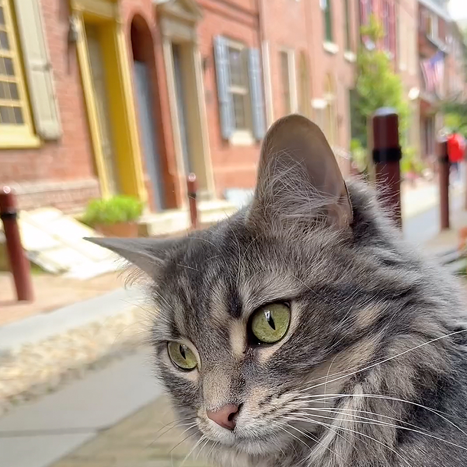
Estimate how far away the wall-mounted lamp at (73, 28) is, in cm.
343.9
